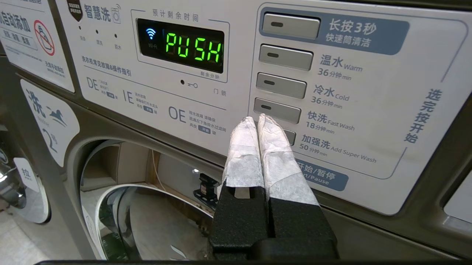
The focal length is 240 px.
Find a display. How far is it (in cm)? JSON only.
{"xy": [194, 47], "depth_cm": 16.6}
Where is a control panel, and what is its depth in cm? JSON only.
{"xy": [368, 92], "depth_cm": 12.6}
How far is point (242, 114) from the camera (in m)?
0.168
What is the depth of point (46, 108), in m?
0.327
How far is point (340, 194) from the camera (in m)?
0.160
